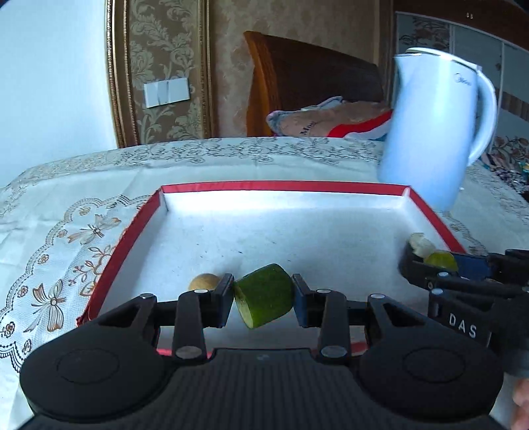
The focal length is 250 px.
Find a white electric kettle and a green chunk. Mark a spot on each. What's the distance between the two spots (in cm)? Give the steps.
White electric kettle: at (430, 147), depth ≈ 27.6 cm
Green chunk: at (263, 294), depth ≈ 13.0 cm
Offset in the image plane ≈ 27.4 cm
Depth offset = 27.6 - 13.0 = 14.6 cm
Total distance = √(offset in the image plane² + depth offset²) = √(27.4² + 14.6²) = 31.0 cm
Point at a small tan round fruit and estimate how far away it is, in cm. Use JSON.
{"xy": [206, 281], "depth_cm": 17.4}
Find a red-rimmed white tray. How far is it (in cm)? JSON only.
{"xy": [342, 235], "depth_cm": 25.5}
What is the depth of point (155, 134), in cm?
81.4
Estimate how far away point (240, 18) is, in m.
0.863
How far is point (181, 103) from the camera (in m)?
0.834
